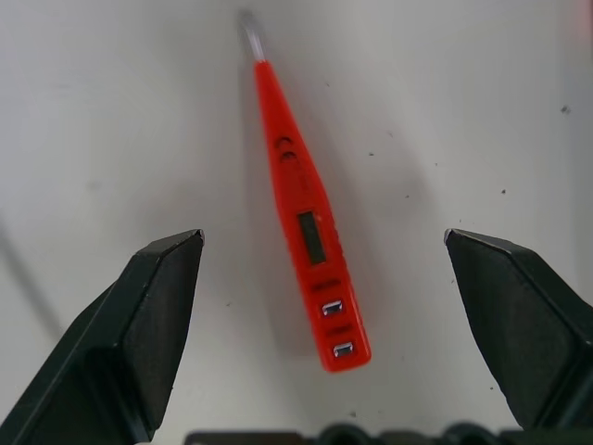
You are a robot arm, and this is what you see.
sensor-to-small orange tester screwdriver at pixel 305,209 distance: 116 mm
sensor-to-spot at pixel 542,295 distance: 67 mm
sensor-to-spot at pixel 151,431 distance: 68 mm
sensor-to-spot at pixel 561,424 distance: 64 mm
